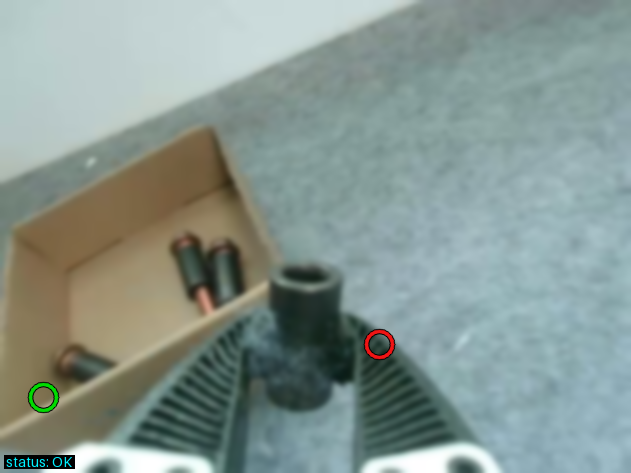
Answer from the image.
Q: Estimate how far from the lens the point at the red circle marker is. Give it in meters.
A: 0.108 m.
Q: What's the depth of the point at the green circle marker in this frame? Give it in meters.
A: 0.245 m.
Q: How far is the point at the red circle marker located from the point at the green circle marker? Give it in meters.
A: 0.227 m.
